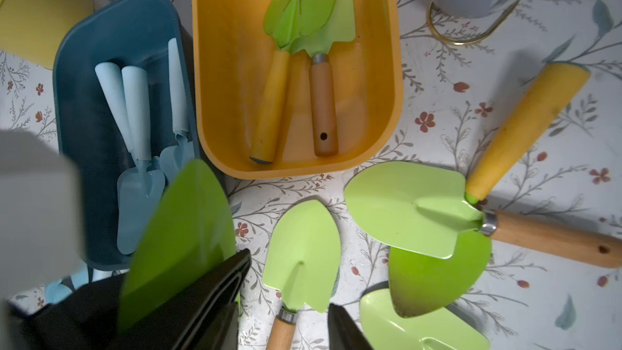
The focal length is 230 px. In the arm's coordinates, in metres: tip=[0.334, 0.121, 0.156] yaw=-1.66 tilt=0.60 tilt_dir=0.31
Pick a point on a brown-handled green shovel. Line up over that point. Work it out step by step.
Brown-handled green shovel: at (301, 256)
Going straight down, the gripper lands at: (324, 252)
Error right in the picture: about -0.025 m
Error up in the picture: about -0.004 m
Picture right, in the arm's axes = (cos(yaw), sin(yaw)) = (cos(-1.66), sin(-1.66)) = (-0.089, -0.996)
Picture up, in the arm's axes = (-sin(yaw), cos(yaw)) = (0.996, -0.089)
Move = error right * picture right + error up * picture up = -0.025 * (-0.089, -0.996) + (-0.004) * (0.996, -0.089) = (-0.002, 0.025) m
Target = tip + move = (0.334, 0.121) + (-0.002, 0.025) = (0.332, 0.146) m
Distance to move = sqrt((-0.002)^2 + 0.025^2) = 0.025 m
Lined up before the move (within 0.02 m)? 0.025 >= 0.02, so no
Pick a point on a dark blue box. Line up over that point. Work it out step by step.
Dark blue box: at (82, 90)
Going straight down, the gripper lands at: (324, 252)
Error right in the picture: about -0.277 m
Error up in the picture: about 0.169 m
Picture right, in the arm's axes = (cos(yaw), sin(yaw)) = (cos(-1.66), sin(-1.66)) = (-0.089, -0.996)
Picture up, in the arm's axes = (-sin(yaw), cos(yaw)) = (0.996, -0.089)
Move = error right * picture right + error up * picture up = -0.277 * (-0.089, -0.996) + 0.169 * (0.996, -0.089) = (0.193, 0.261) m
Target = tip + move = (0.334, 0.121) + (0.193, 0.261) = (0.527, 0.382) m
Distance to move = sqrt(0.193^2 + 0.261^2) = 0.325 m
Lined up before the move (within 0.02 m)? 0.325 >= 0.02, so no
